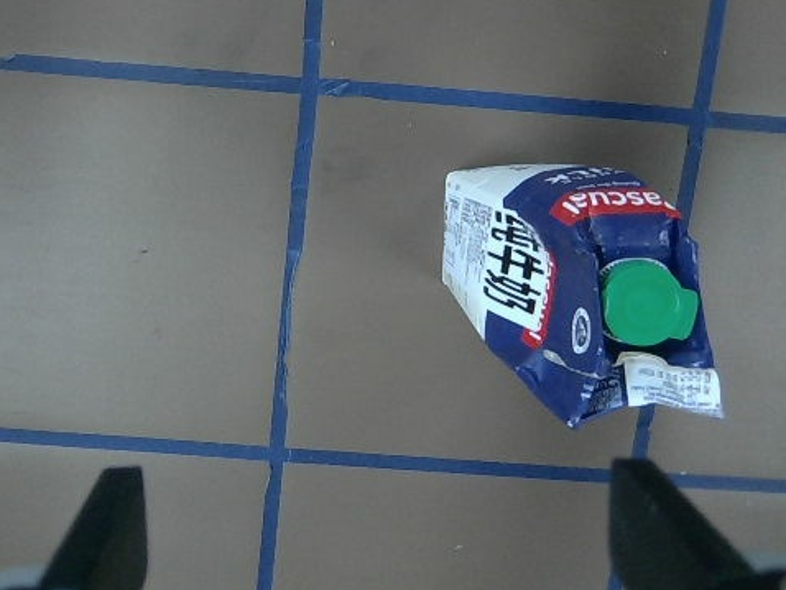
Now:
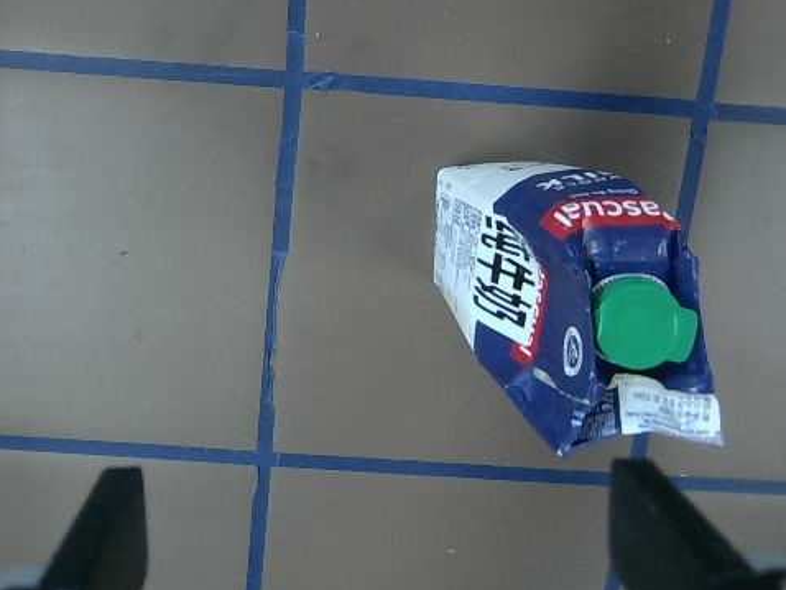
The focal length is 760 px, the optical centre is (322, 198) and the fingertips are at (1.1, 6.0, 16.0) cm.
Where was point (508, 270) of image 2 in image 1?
[518, 260]
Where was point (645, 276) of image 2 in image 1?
[648, 260]
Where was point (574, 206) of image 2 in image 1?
[581, 196]
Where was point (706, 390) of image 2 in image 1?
[706, 365]
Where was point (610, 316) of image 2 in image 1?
[616, 296]
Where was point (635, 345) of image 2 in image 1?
[640, 323]
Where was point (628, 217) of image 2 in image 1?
[632, 206]
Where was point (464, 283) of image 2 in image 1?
[474, 276]
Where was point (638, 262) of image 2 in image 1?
[642, 247]
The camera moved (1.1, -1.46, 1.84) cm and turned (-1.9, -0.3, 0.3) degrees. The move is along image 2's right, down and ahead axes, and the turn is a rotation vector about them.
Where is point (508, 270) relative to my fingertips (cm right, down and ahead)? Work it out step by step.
In image 1: (518, 260)
Lens distortion: small
Without the rotation = (518, 260) rotated by (1.9, 0.3, -0.3) degrees = (522, 234)
Disparity in y = 234 − 270 = -36 px
Pixels from centre = 234 − 198 = 36 px
Depth = (focal length × move down − pixels from centre × move ahead) / disparity = (760 × (-1.46) − 36 × 1.84) / (-36) = (-1109.6 − 66.24) / (-36) = -1175.84 / (-36) = 32.7 cm
Right of the camera = (x − centre x) × depth / focal length = (508 − 322) × 32.7 / 760 = 8.0 cm
Down from the camera = (y − centre y) × depth / focal length = (270 − 198) × 32.7 / 760 = 3.1 cm
Offset = (right, down, depth) − fingertips = (8.0, 3.1, 32.7) − (1.1, 6.0, 16.0) = (6.9, -2.9, 16.7) cm
Is that point where the fingertips would close? no
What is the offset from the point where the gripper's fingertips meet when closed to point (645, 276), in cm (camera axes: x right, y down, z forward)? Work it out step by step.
In image 1: (648, 260)
Lens distortion: small
Without the rotation = (648, 260) rotated by (1.9, 0.3, -0.3) degrees = (652, 233)
Disparity in y = 233 − 276 = -43 px
Pixels from centre = 233 − 198 = 35 px
Depth = (focal length × move down − pixels from centre × move ahead) / disparity = (760 × (-1.46) − 35 × 1.84) / (-43) = (-1109.6 − 64.4) / (-43) = -1174 / (-43) = 27.3 cm
Right of the camera = (x − centre x) × depth / focal length = (645 − 322) × 27.3 / 760 = 11.6 cm
Down from the camera = (y − centre y) × depth / focal length = (276 − 198) × 27.3 / 760 = 2.8 cm
Offset = (right, down, depth) − fingertips = (11.6, 2.8, 27.3) − (1.1, 6.0, 16.0) = (10.5, -3.2, 11.3) cm
Is that point where the fingertips would close? no
